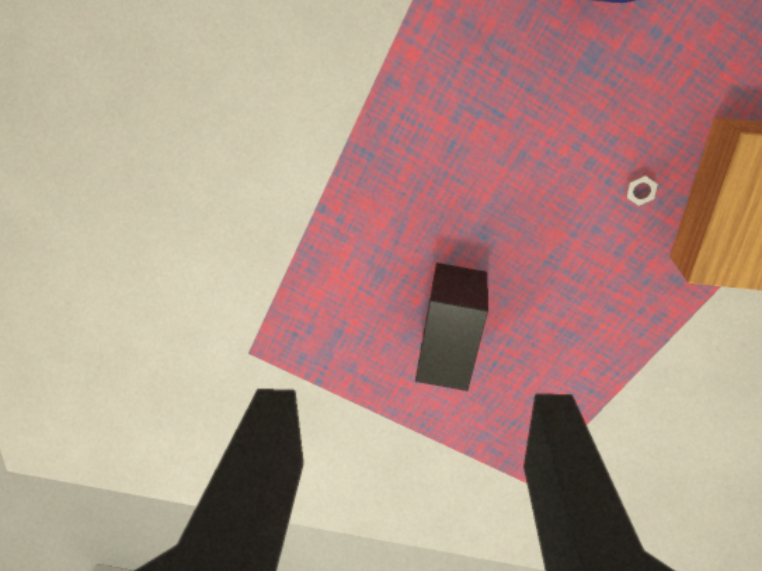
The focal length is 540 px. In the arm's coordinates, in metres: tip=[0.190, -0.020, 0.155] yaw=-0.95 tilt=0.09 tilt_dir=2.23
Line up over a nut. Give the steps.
Nut: pixel (646, 194)
Where the gripper would land: (455, 157)
Offset right in the image ≈ 0.093 m
Offset up in the image ≈ -0.012 m
Image right, in the arm's axes = (cos(yaw), sin(yaw)) = (cos(-0.95), sin(-0.95)) = (0.582, -0.813)
Image up, in the arm's axes = (-sin(yaw), cos(yaw)) = (0.813, 0.582)
Move = offset right * image right + offset up * image up = 0.093 * (0.582, -0.813) + (-0.012) * (0.813, 0.582) = (0.044, -0.083) m
New position = tip + move = (0.190, -0.020) + (0.044, -0.083) = (0.234, -0.103) m
Length of the move = sqrt(0.044^2 + (-0.083)^2) = 0.094 m
Lined up before the move (within 0.02 m)? 0.094 >= 0.02, so no
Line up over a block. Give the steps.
Block: pixel (453, 327)
Where the gripper would land: (455, 157)
Offset right in the image ≈ 0.005 m
Offset up in the image ≈ -0.072 m
Image right, in the arm's axes = (cos(yaw), sin(yaw)) = (cos(-0.95), sin(-0.95)) = (0.582, -0.813)
Image up, in the arm's axes = (-sin(yaw), cos(yaw)) = (0.813, 0.582)
Move = offset right * image right + offset up * image up = 0.005 * (0.582, -0.813) + (-0.072) * (0.813, 0.582) = (-0.056, -0.046) m
New position = tip + move = (0.190, -0.020) + (-0.056, -0.046) = (0.134, -0.066) m
Length of the move = sqrt((-0.056)^2 + (-0.046)^2) = 0.072 m
Lined up before the move (within 0.02 m)? 0.072 >= 0.02, so no
